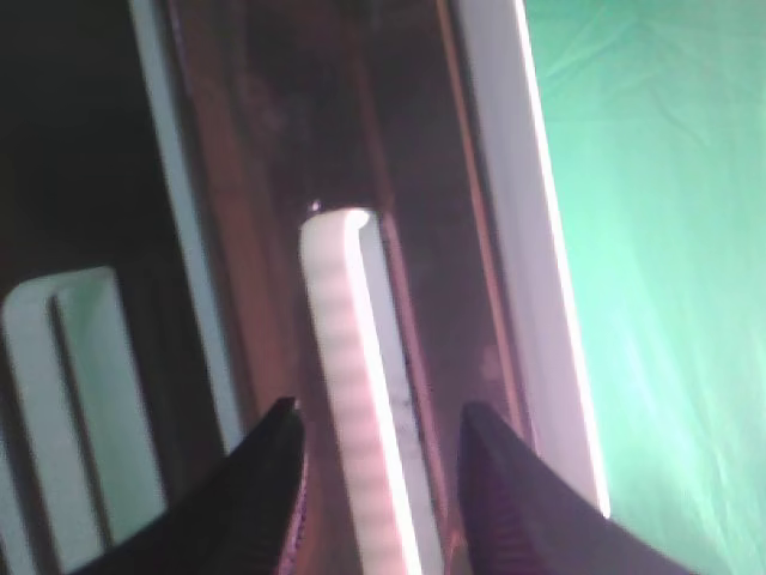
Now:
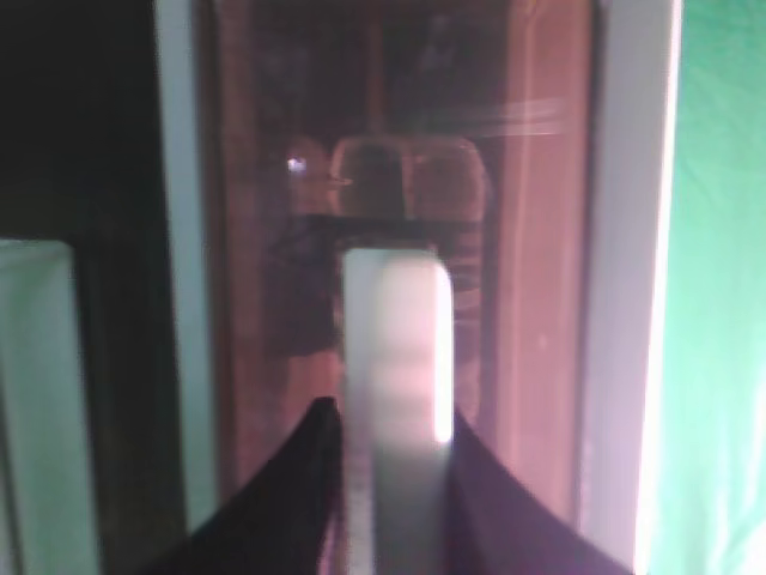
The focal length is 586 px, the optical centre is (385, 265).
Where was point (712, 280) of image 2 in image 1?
[719, 212]
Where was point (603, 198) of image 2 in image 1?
[487, 139]
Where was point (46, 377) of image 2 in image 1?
[118, 371]
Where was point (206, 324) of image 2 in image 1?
[220, 304]
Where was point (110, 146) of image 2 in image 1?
[131, 191]
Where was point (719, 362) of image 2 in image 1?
[747, 288]
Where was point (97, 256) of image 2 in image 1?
[137, 274]
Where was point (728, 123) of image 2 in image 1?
[694, 64]
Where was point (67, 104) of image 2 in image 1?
[96, 168]
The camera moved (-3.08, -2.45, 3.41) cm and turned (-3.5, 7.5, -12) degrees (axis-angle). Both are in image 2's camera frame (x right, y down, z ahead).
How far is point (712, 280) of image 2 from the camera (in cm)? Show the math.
Match in image 1: (719, 212)
Lens distortion: small
Corrected for the turn = (719, 212) rotated by (3.5, -7.5, 12) degrees = (632, 239)
Shift in x = 632 − 712 = -80 px
Pixels from centre = 632 − 385 = 247 px
Depth = (focal length × move right − pixels from centre × move ahead) / shift = (586 × (-3.08) − 247 × 3.41) / (-80) = (-1804.88 − 842.27) / (-80) = -2647.15 / (-80) = 33.1 cm
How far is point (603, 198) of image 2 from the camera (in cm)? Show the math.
Match in image 1: (487, 139)
Lens distortion: small
Corrected for the turn = (487, 139) rotated by (3.5, -7.5, 12) degrees = (438, 120)
Shift in x = 438 − 603 = -165 px
Pixels from centre = 438 − 385 = 53 px
Depth = (focal length × move right − pixels from centre × move ahead) / shift = (586 × (-3.08) − 53 × 3.41) / (-165) = (-1804.88 − 180.73) / (-165) = -1985.61 / (-165) = 12.0 cm
